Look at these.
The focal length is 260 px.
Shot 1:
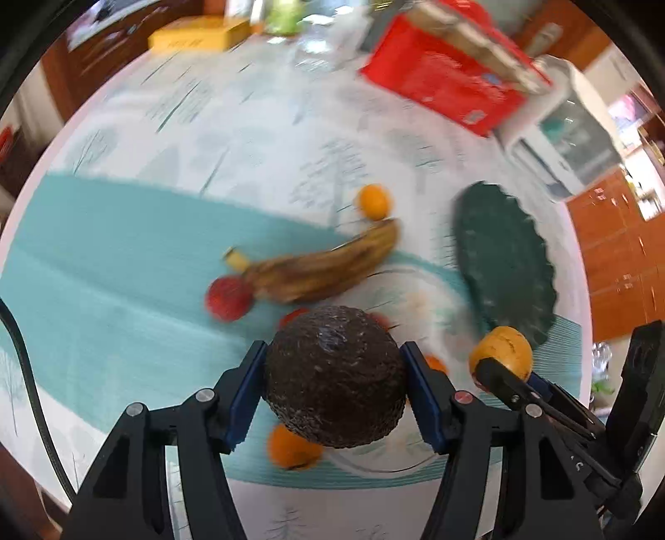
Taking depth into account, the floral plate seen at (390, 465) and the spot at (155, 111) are 0.472 m apart.
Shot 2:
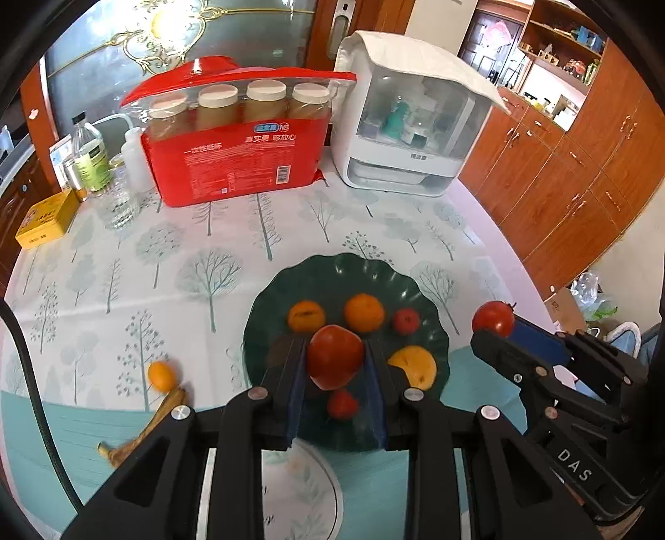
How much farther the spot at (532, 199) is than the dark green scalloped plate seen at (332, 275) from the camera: 0.971 m.
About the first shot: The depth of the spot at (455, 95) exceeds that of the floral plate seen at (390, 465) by 0.134 m.
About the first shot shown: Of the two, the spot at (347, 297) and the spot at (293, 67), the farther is the spot at (293, 67).
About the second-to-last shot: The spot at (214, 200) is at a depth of 0.205 m.
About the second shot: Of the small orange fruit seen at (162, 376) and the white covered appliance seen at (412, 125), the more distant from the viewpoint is the white covered appliance.
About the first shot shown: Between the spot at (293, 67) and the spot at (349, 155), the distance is 0.219 m.
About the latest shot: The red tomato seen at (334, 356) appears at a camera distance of 0.110 m.
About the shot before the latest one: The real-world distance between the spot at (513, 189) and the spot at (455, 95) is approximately 0.206 m.
